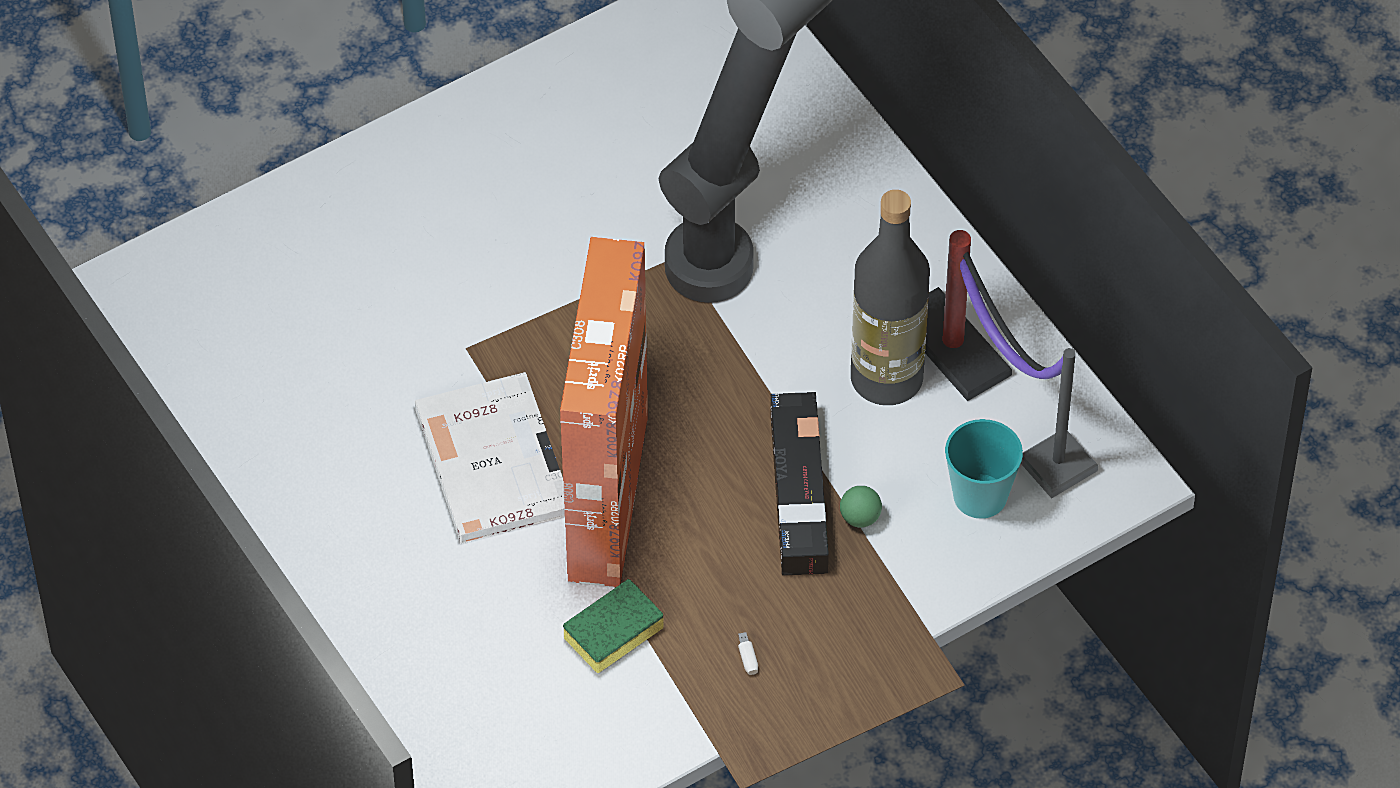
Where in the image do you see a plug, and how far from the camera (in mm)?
[747,654], 4984 mm

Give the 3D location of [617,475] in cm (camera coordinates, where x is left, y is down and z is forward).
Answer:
(8.0, 7.9, 487.7)

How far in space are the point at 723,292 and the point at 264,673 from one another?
69.6 centimetres

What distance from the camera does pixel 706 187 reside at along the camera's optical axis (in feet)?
16.70

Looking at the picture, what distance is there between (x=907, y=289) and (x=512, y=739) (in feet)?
1.97

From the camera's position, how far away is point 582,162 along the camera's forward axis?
5.35m

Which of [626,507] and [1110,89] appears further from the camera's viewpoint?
[1110,89]

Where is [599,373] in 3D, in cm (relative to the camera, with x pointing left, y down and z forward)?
(9.7, -2.0, 481.8)

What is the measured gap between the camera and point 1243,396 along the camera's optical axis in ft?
16.91

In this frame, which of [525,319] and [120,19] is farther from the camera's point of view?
[120,19]

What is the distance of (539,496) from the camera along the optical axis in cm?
508.6

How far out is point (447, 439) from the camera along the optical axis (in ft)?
16.82

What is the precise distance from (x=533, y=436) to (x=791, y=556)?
0.31m

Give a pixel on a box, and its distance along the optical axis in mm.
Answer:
(604, 411), 4792 mm

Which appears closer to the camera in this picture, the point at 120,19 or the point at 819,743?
the point at 819,743

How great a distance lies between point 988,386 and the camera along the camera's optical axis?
517.6cm

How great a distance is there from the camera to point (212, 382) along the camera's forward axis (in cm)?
518.8

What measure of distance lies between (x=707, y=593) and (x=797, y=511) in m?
0.12

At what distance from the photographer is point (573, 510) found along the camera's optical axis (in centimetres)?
493.6
